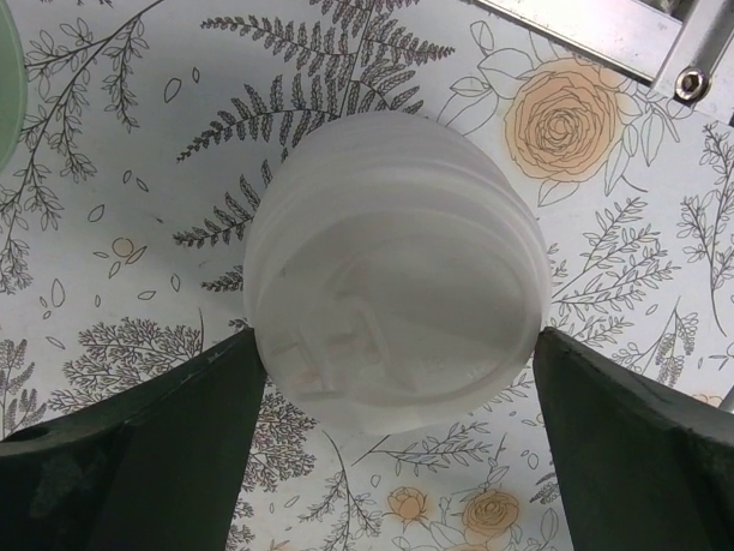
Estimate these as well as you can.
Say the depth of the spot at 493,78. 169mm.
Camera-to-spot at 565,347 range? 123mm.
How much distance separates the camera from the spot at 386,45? 166mm.
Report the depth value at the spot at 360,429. 154mm.
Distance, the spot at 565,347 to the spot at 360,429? 65mm.
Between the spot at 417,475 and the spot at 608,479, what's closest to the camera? The spot at 608,479.
